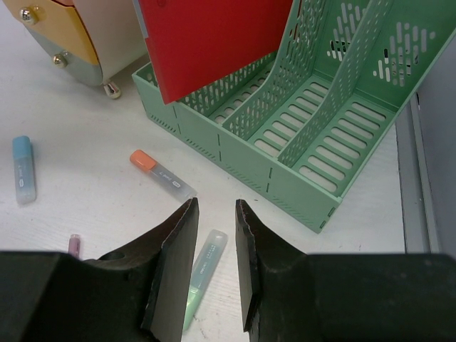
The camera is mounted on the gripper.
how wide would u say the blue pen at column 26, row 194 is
About 25 millimeters

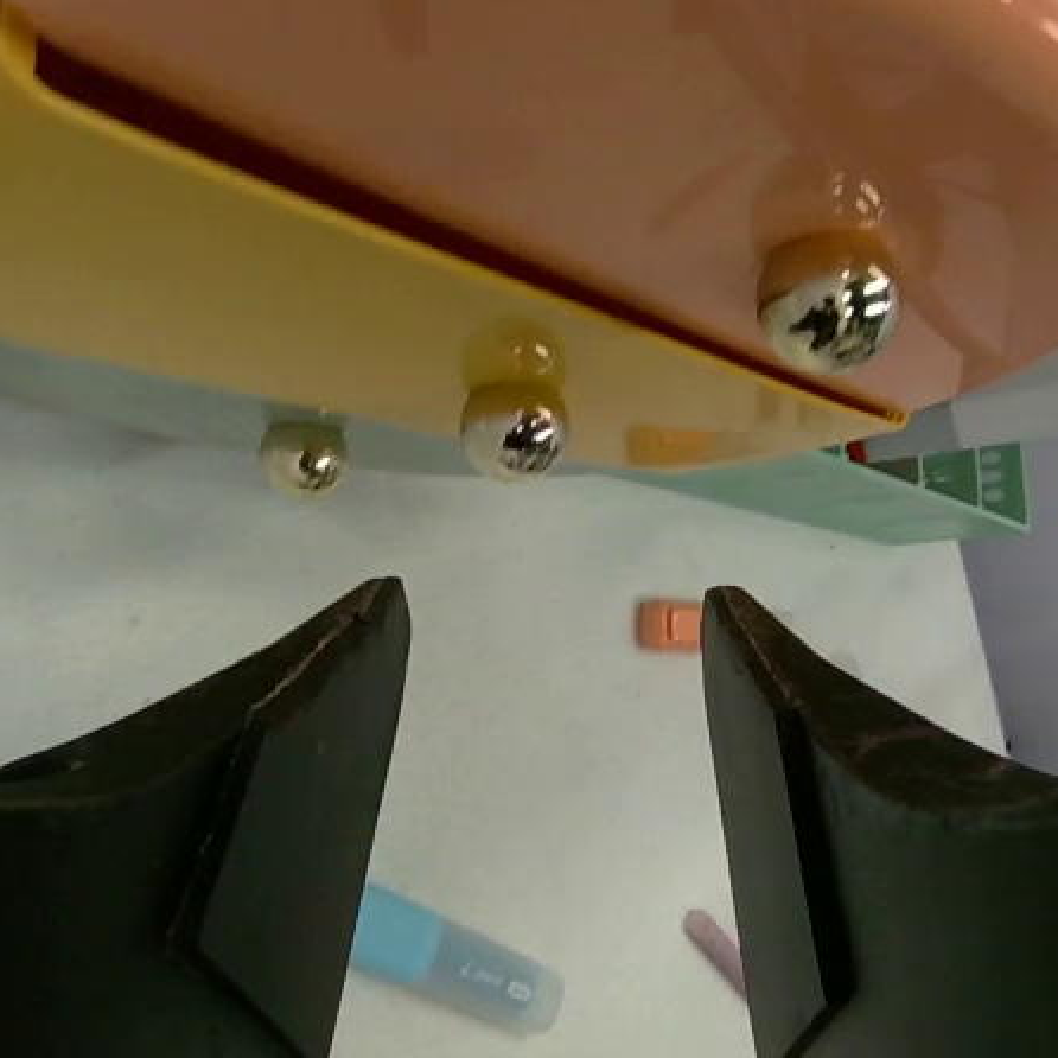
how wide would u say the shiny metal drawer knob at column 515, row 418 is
About 22 millimeters

